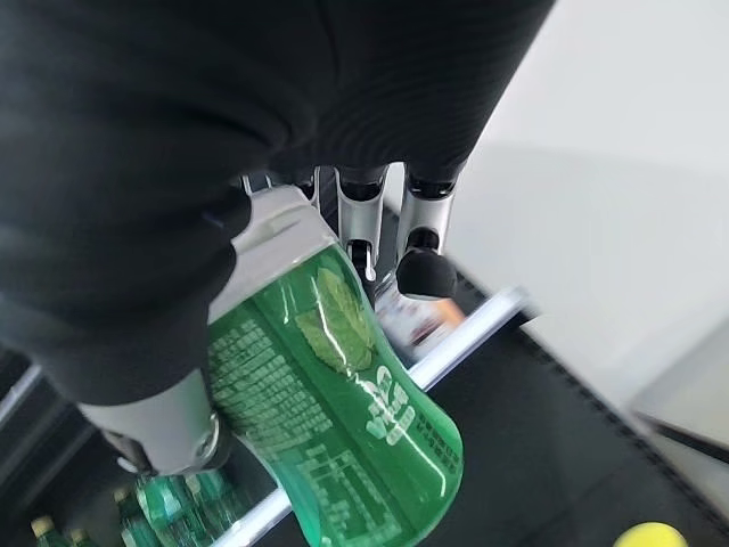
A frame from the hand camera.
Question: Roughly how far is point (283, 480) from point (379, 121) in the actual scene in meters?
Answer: Roughly 0.10 m.

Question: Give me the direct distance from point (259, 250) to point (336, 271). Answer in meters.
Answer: Roughly 0.02 m.

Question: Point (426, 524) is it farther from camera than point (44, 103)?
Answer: Yes.

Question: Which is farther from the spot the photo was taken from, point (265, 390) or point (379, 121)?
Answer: Point (265, 390).

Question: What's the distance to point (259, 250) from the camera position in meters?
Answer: Roughly 0.09 m.

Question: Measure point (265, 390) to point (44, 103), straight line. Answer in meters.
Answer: Roughly 0.07 m.

